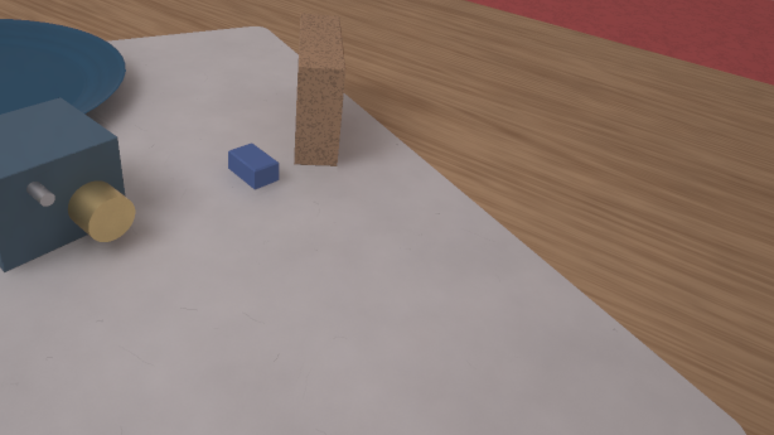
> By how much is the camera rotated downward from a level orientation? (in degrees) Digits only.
37
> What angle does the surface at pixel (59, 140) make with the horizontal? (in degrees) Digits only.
0
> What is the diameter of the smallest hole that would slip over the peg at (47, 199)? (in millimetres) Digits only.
8
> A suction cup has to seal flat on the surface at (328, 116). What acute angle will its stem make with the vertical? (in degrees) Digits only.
90
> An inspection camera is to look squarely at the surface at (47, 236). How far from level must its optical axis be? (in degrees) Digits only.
0
